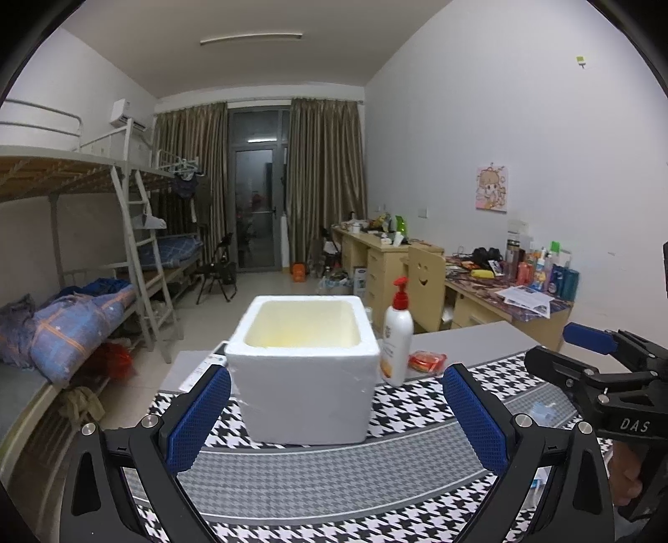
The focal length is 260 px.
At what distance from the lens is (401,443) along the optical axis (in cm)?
31.6

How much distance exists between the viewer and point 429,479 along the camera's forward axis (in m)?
0.25

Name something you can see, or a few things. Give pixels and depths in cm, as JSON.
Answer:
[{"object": "houndstooth cloth", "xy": [418, 406], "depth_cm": 38.8}, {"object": "white foam box", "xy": [303, 366], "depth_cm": 26.6}]

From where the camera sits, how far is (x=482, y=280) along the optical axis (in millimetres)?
1106

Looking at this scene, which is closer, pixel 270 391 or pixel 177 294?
pixel 270 391

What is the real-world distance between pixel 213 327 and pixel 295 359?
221.8cm

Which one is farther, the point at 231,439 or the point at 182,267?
the point at 182,267

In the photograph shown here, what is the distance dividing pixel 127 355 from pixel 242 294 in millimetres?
1802

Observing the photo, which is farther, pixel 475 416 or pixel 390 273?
pixel 390 273

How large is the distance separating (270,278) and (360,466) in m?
3.53

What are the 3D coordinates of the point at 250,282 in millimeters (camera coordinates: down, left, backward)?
(-112, 1187, -3442)

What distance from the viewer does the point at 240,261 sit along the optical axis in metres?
3.87

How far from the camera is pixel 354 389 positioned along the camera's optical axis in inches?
11.00

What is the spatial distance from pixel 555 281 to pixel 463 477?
116.6 centimetres

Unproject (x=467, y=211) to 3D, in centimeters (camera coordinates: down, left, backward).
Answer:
(-58.3, -96.6, -164.9)

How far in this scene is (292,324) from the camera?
421 millimetres

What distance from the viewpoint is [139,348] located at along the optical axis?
1.68m

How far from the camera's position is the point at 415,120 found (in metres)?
2.09
